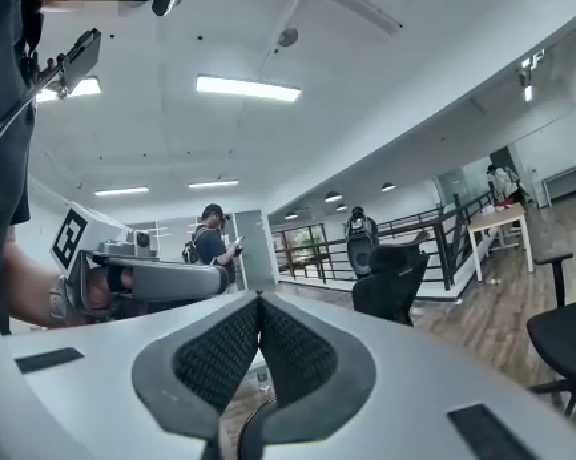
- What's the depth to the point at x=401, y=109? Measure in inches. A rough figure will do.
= 86
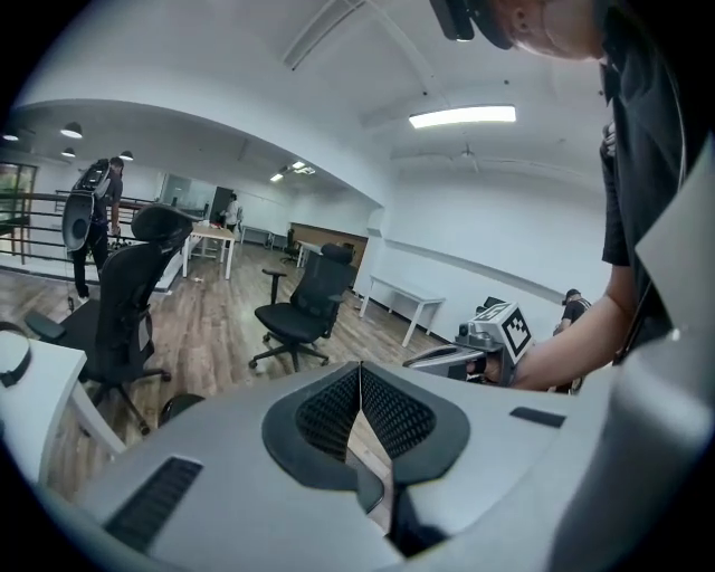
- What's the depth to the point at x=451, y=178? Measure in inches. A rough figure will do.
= 103
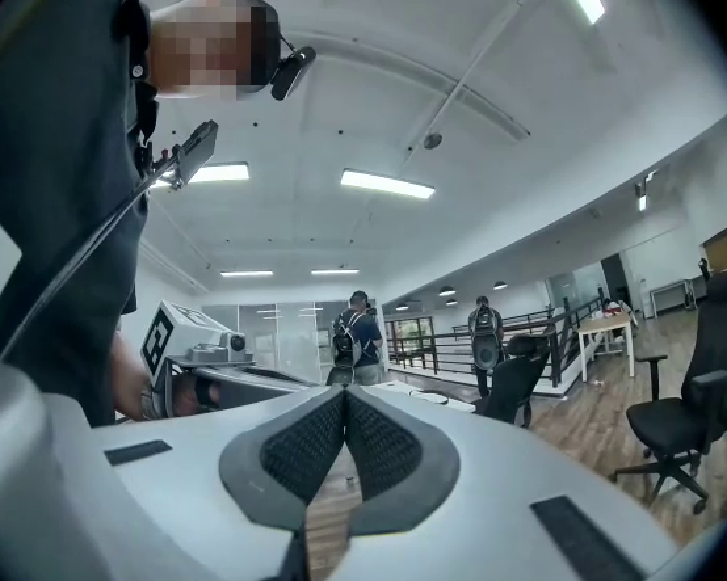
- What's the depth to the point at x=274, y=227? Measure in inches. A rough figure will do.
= 151
